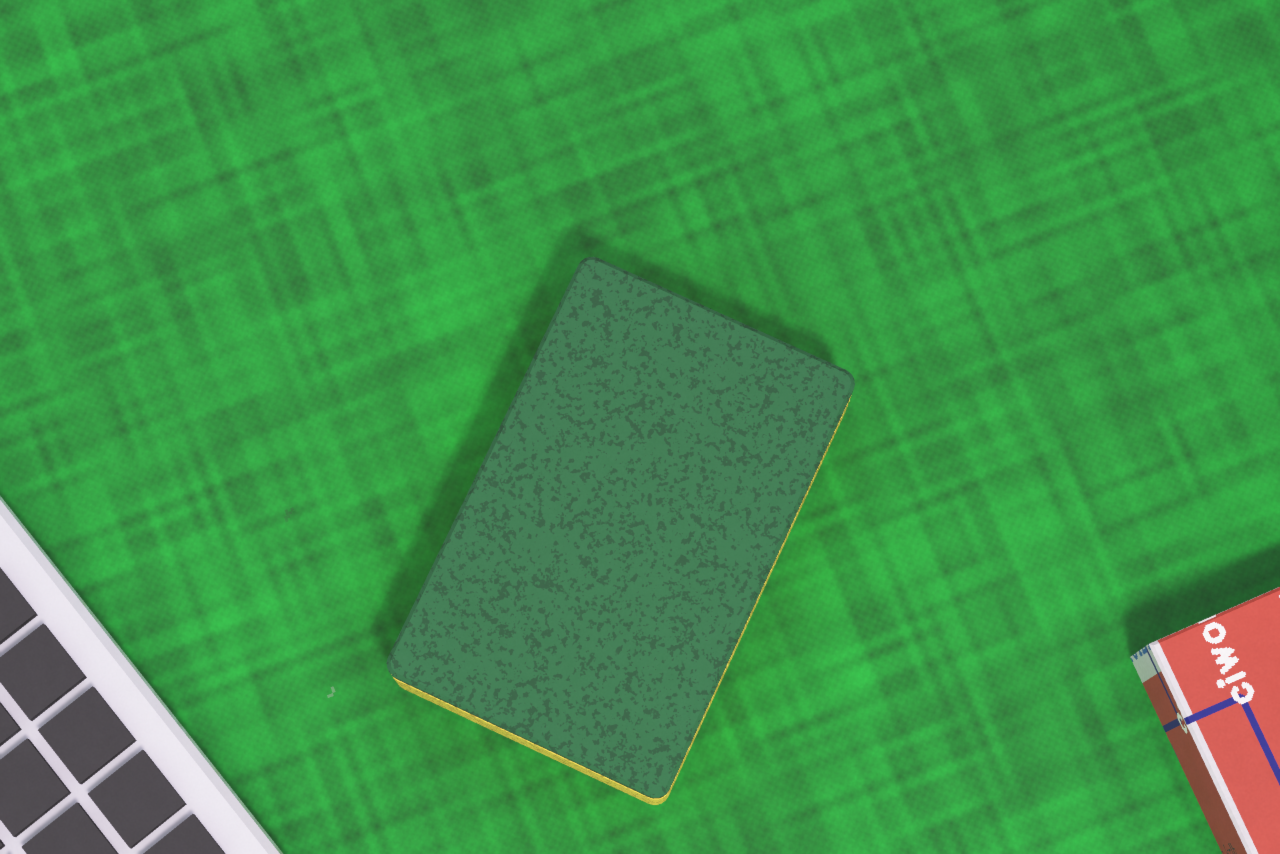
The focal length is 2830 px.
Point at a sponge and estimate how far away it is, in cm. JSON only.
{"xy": [621, 530], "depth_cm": 65.3}
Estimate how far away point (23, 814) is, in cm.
65.0
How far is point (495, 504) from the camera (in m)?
0.65
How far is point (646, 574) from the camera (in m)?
0.65
